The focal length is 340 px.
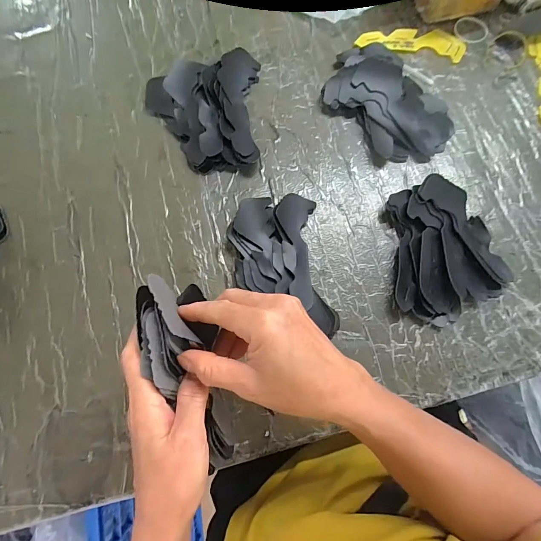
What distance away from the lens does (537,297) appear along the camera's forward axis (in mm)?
384

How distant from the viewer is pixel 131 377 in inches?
9.53

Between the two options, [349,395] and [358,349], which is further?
[358,349]

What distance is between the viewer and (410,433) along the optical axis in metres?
0.239

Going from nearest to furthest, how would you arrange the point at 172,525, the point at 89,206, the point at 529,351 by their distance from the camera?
the point at 172,525, the point at 529,351, the point at 89,206

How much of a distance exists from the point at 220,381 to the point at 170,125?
1.177 feet

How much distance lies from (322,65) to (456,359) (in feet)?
1.360

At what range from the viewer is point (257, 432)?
356mm

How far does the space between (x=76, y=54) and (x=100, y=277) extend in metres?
0.327

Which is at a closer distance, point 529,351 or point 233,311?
point 233,311

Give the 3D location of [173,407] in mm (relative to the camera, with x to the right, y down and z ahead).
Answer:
(-69, 97, 243)

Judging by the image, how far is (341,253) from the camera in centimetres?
40.9

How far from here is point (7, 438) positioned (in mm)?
355

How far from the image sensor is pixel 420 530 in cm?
27.1

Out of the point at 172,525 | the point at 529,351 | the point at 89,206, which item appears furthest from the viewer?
the point at 89,206

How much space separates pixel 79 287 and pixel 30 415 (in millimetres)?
142

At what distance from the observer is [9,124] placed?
17.89 inches

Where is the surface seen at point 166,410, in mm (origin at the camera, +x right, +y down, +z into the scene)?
(-72, 97, 237)

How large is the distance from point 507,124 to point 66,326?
0.599 metres

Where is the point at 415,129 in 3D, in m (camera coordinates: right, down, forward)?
(0.183, -0.179, 0.432)

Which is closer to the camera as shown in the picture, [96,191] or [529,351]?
[529,351]

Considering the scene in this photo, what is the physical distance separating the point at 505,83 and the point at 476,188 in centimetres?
16.5

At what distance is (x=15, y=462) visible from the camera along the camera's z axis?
349mm
